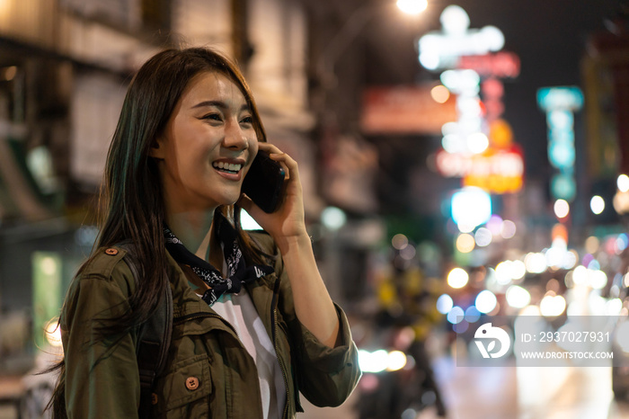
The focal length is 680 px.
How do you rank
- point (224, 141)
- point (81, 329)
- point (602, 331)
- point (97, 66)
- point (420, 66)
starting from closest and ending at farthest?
point (81, 329) → point (224, 141) → point (602, 331) → point (97, 66) → point (420, 66)

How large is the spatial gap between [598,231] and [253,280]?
165 inches

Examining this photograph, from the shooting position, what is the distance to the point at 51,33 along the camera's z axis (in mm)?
12273

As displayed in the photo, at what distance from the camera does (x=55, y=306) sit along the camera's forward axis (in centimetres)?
1262

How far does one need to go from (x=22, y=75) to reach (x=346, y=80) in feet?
70.8

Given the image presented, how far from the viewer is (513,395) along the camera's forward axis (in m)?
8.63

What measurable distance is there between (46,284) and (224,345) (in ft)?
39.4

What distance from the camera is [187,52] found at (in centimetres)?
200

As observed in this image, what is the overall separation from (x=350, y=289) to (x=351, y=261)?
156 cm

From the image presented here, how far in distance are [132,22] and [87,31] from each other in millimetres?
1495

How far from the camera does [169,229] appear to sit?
196 cm

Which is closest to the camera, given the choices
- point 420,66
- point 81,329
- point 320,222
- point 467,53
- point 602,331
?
point 81,329

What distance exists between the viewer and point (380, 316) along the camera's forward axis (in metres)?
8.28

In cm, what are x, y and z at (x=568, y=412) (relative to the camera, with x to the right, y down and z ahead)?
(213, 170, 573)

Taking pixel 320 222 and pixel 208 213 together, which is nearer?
pixel 208 213

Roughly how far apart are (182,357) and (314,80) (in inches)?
829

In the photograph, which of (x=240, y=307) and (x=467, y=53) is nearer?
(x=240, y=307)

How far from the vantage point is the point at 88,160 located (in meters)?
12.8

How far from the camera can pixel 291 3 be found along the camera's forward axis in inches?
893

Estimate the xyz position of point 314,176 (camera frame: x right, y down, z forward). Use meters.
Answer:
(0.02, -1.15, 23.94)

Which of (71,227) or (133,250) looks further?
(71,227)

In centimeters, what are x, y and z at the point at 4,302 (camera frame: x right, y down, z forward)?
(-528, 159, 1164)

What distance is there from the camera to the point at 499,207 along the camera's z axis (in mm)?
49156
